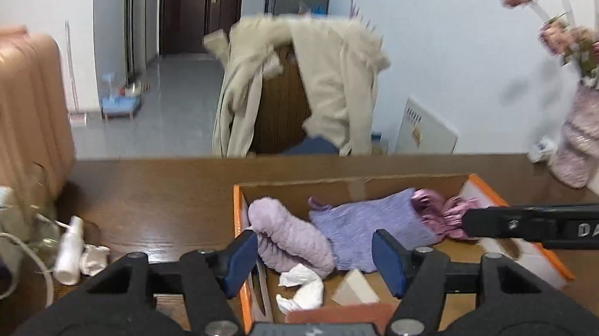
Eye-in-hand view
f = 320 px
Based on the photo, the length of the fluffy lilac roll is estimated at 10.0 centimeters.
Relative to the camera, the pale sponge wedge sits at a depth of 28.0 centimeters.
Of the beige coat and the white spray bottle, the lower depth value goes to the white spray bottle.
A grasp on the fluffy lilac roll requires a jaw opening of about 6.1 centimeters.
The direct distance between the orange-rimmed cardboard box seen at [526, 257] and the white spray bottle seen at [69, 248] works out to 52.7 centimeters.
